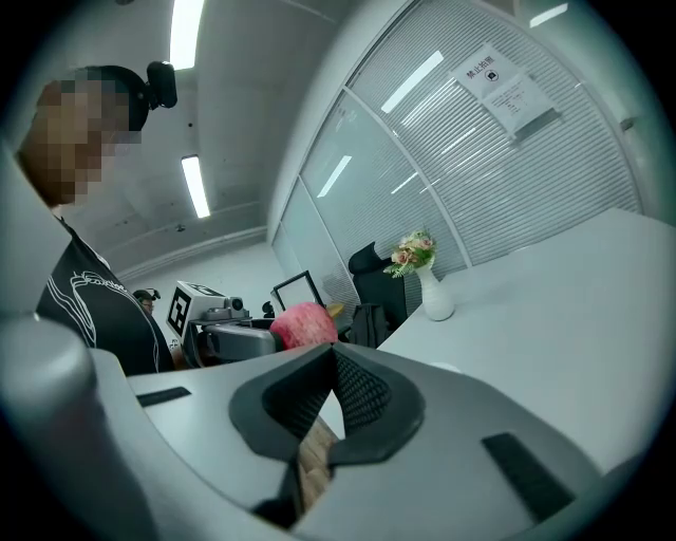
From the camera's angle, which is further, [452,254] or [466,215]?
[452,254]

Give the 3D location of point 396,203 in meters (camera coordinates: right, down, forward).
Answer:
(0.434, -0.474, 1.075)

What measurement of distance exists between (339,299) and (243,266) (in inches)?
109.09

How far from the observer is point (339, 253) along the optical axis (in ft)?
5.908

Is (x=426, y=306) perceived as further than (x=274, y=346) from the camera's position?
Yes

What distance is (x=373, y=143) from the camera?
1.020m

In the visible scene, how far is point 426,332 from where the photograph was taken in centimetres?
48.1

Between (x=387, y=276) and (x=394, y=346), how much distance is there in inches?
23.40

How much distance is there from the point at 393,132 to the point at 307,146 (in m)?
1.092

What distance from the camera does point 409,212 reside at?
3.359 feet

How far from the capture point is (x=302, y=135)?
1565 millimetres

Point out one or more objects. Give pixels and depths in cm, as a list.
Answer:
- apple [305,323]: 15.8 cm

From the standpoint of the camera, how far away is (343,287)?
1948mm

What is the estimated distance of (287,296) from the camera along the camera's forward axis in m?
1.573

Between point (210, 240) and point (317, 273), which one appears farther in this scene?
point (210, 240)

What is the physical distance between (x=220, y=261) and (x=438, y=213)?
4255 millimetres

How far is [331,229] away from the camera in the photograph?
1786 millimetres

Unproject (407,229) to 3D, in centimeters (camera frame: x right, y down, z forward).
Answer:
(50.6, -27.8, 108.0)
